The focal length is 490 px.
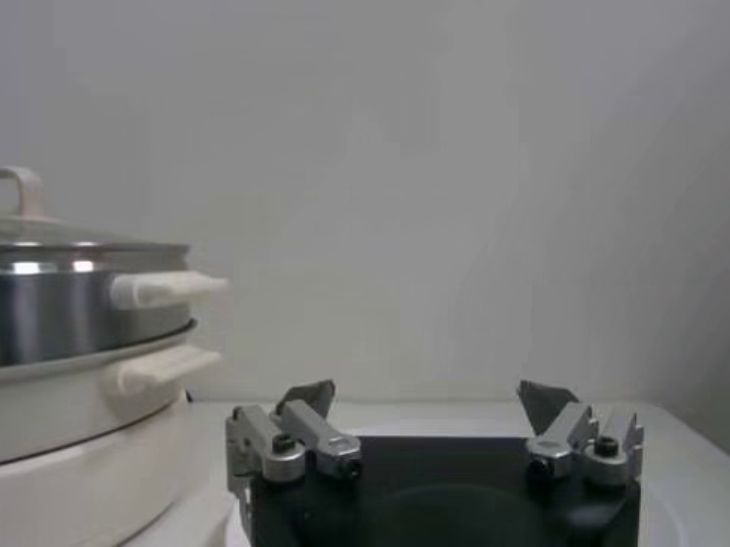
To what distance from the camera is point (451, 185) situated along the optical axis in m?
0.646

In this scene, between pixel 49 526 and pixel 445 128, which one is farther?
pixel 445 128

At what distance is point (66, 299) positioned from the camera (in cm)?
32.7

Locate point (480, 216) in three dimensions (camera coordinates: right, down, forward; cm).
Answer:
(15.6, -7.7, 64.3)

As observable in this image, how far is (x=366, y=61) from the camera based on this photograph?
65.1cm

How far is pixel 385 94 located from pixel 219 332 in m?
0.403

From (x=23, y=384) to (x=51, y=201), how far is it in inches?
20.52

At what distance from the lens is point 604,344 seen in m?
0.632

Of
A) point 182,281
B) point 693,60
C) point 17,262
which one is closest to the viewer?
point 17,262

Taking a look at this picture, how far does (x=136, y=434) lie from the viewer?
37.3 cm

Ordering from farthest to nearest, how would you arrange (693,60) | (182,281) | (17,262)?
(693,60) → (182,281) → (17,262)

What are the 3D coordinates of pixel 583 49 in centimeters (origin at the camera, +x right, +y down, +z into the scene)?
(28.3, -29.0, 60.7)

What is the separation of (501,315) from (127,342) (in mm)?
459

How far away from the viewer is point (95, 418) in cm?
34.6

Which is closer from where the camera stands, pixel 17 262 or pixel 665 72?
pixel 17 262

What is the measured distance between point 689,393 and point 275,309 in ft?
1.895

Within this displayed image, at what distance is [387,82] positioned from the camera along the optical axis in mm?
649

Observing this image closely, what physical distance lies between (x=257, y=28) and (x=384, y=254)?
1.156ft

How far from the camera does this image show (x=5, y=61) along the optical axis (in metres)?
0.733

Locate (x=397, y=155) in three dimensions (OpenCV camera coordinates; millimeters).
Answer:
(45, -159, 654)

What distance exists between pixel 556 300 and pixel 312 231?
346 millimetres

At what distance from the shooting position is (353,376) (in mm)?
686
